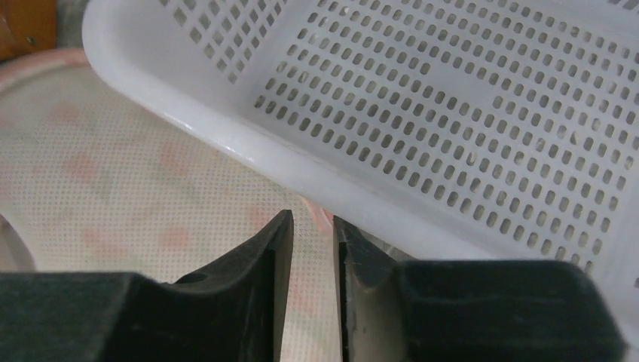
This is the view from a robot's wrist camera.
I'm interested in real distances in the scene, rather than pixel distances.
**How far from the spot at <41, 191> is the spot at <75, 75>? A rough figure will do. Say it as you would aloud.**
Eighty-nine millimetres

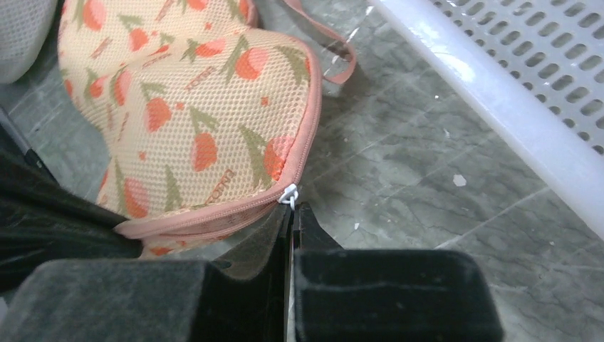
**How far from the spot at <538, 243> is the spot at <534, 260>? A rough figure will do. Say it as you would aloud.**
Nine millimetres

